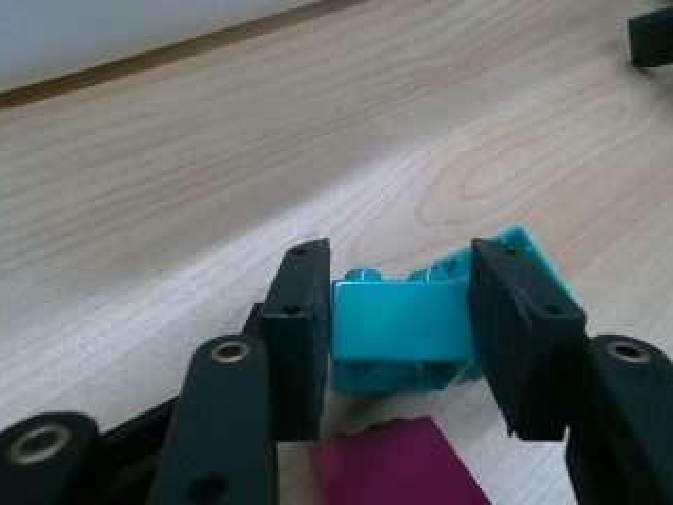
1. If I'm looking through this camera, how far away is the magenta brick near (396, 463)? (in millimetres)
100 mm.
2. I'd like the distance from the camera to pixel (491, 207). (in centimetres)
Maybe 16.4 cm.
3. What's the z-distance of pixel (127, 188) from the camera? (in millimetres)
Somewhere near 148 mm.
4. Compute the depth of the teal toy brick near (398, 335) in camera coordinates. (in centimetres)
I'd estimate 9.5 cm.
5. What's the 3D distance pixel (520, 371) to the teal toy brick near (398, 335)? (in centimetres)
Best guess: 2.7 cm.
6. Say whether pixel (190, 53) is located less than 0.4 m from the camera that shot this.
Yes.
